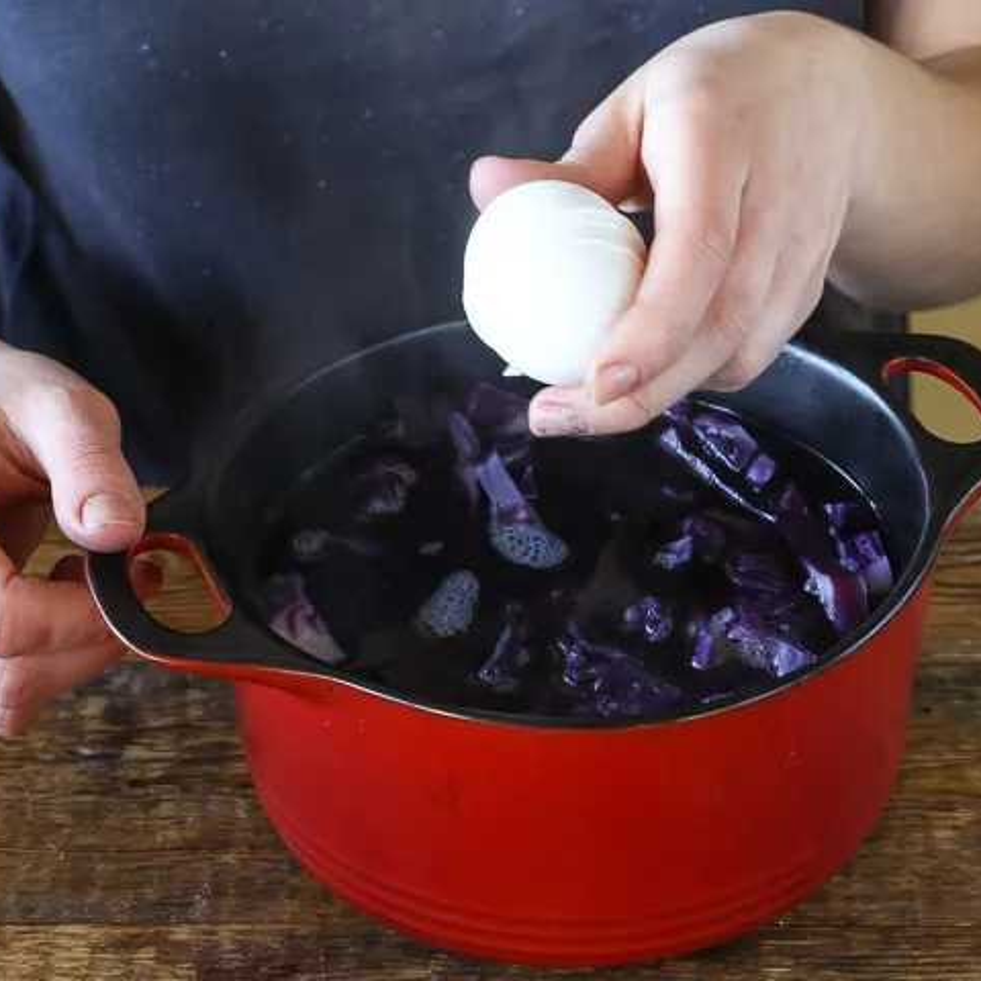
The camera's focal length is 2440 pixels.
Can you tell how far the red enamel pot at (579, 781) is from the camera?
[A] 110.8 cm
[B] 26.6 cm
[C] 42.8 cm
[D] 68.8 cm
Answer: [D] 68.8 cm
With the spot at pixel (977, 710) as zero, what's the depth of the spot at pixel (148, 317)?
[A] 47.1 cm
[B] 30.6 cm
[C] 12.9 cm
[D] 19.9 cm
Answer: [D] 19.9 cm
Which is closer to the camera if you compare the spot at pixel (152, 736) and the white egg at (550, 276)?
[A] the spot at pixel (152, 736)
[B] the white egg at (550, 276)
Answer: [B] the white egg at (550, 276)
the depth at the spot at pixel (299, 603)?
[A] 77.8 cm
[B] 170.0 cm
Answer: [A] 77.8 cm
